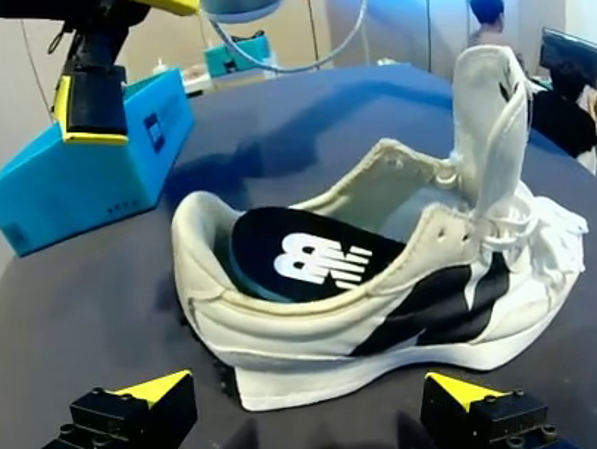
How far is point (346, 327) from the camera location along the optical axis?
12.5 centimetres

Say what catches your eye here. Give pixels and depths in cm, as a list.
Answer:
- black insole (297, 253): 14.9 cm
- white tongue (490, 105): 12.0 cm

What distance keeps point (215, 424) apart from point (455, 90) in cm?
23.9

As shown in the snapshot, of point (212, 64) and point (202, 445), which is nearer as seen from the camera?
point (202, 445)

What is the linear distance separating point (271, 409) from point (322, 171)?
0.28 metres

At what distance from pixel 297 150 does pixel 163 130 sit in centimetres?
22.0

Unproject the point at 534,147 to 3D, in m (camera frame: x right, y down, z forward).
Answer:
(0.370, -0.135, 0.380)

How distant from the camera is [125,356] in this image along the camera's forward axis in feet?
0.68

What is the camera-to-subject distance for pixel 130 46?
1972mm

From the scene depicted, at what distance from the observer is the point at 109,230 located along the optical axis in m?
0.36

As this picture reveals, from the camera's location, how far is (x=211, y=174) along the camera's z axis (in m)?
0.42

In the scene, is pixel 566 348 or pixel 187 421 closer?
pixel 187 421

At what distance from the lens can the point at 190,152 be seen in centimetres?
50.6

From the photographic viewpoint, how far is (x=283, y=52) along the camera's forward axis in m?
2.06

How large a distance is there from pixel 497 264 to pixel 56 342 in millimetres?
372

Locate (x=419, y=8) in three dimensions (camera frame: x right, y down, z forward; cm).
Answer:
(79.4, -151.4, 163.6)

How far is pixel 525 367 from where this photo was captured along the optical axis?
5.94 inches

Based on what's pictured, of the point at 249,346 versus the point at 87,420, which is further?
the point at 249,346
